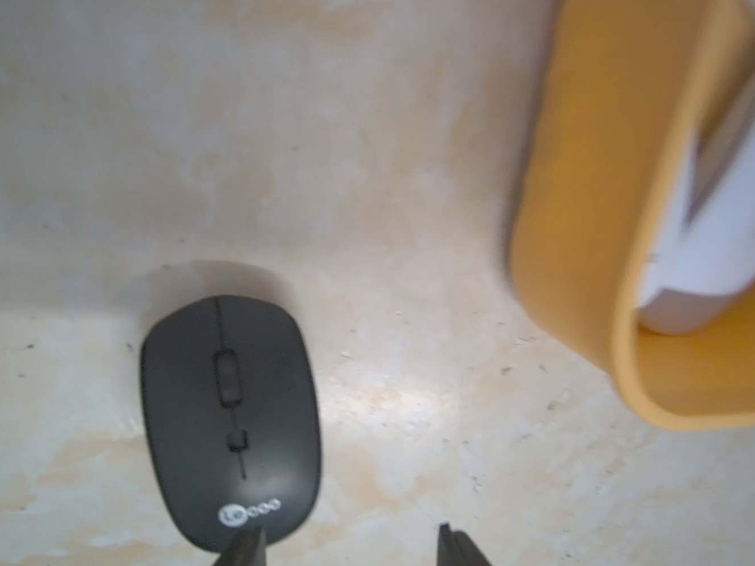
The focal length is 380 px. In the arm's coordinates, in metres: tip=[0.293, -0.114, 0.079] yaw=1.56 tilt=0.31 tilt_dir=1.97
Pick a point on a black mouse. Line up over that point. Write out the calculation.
Black mouse: at (231, 414)
Going straight down, the gripper lands at: (304, 434)
Error right in the image ≈ -0.024 m
Error up in the image ≈ 0.011 m
Image right, in the arm's axes = (cos(yaw), sin(yaw)) = (cos(1.56), sin(1.56)) = (0.011, 1.000)
Image up, in the arm's axes = (-sin(yaw), cos(yaw)) = (-1.000, 0.011)
Move = error right · image right + error up · image up = -0.024 · (0.011, 1.000) + 0.011 · (-1.000, 0.011) = (-0.011, -0.024) m
New position = tip + move = (0.293, -0.114) + (-0.011, -0.024) = (0.282, -0.138) m
Length of the move = √((-0.011)² + (-0.024)²) = 0.026 m
Lined up before the move (within 0.02 m)? 0.026 ≥ 0.02, so no
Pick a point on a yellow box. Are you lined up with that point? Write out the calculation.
Yellow box: at (661, 46)
Going straight down, the gripper lands at: (304, 434)
Error right in the image ≈ 0.080 m
Error up in the image ≈ 0.106 m
Image right, in the arm's axes = (cos(yaw), sin(yaw)) = (cos(1.56), sin(1.56)) = (0.011, 1.000)
Image up, in the arm's axes = (-sin(yaw), cos(yaw)) = (-1.000, 0.011)
Move = error right · image right + error up · image up = 0.080 · (0.011, 1.000) + 0.106 · (-1.000, 0.011) = (-0.105, 0.081) m
New position = tip + move = (0.293, -0.114) + (-0.105, 0.081) = (0.188, -0.033) m
Length of the move = √((-0.105)² + 0.081²) = 0.133 m
Lined up (within 0.02 m)? 0.133 ≥ 0.02, so no
